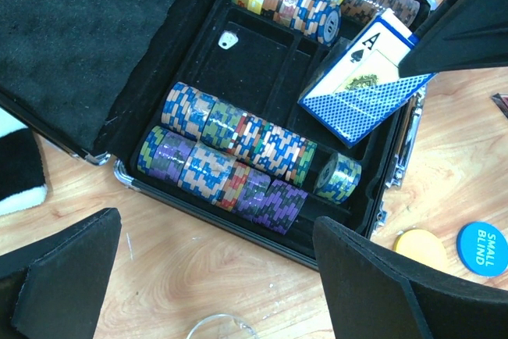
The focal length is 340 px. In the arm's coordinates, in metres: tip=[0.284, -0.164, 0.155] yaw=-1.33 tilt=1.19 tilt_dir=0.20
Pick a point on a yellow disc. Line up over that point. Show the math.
Yellow disc: at (419, 245)
Going straight down, the gripper lands at: (198, 252)
Error right in the image ≈ 0.202 m
Error up in the image ≈ 0.011 m
Image right, in the arm's axes = (cos(yaw), sin(yaw)) = (cos(-1.33), sin(-1.33)) = (0.238, -0.971)
Image up, in the arm's axes = (-sin(yaw), cos(yaw)) = (0.971, 0.238)
Move = error right * image right + error up * image up = 0.202 * (0.238, -0.971) + 0.011 * (0.971, 0.238) = (0.059, -0.194) m
Target = tip + move = (0.284, -0.164) + (0.059, -0.194) = (0.343, -0.358) m
Length of the move = sqrt(0.059^2 + (-0.194)^2) = 0.203 m
Lined up to begin with (within 0.02 m)? 0.203 >= 0.02, so no
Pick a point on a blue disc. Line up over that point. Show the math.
Blue disc: at (483, 250)
Going straight down, the gripper lands at: (198, 252)
Error right in the image ≈ 0.266 m
Error up in the image ≈ 0.008 m
Image right, in the arm's axes = (cos(yaw), sin(yaw)) = (cos(-1.33), sin(-1.33)) = (0.238, -0.971)
Image up, in the arm's axes = (-sin(yaw), cos(yaw)) = (0.971, 0.238)
Move = error right * image right + error up * image up = 0.266 * (0.238, -0.971) + 0.008 * (0.971, 0.238) = (0.071, -0.256) m
Target = tip + move = (0.284, -0.164) + (0.071, -0.256) = (0.355, -0.420) m
Length of the move = sqrt(0.071^2 + (-0.256)^2) = 0.266 m
Lined up to begin with (within 0.02 m)? 0.266 >= 0.02, so no
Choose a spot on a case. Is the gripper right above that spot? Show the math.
Case: at (256, 74)
Going straight down, the gripper lands at: (198, 252)
Error right in the image ≈ 0.049 m
Error up in the image ≈ 0.168 m
Image right, in the arm's axes = (cos(yaw), sin(yaw)) = (cos(-1.33), sin(-1.33)) = (0.238, -0.971)
Image up, in the arm's axes = (-sin(yaw), cos(yaw)) = (0.971, 0.238)
Move = error right * image right + error up * image up = 0.049 * (0.238, -0.971) + 0.168 * (0.971, 0.238) = (0.175, -0.008) m
Target = tip + move = (0.284, -0.164) + (0.175, -0.008) = (0.459, -0.172) m
Length of the move = sqrt(0.175^2 + (-0.008)^2) = 0.175 m
Lined up (within 0.02 m)? 0.175 >= 0.02, so no
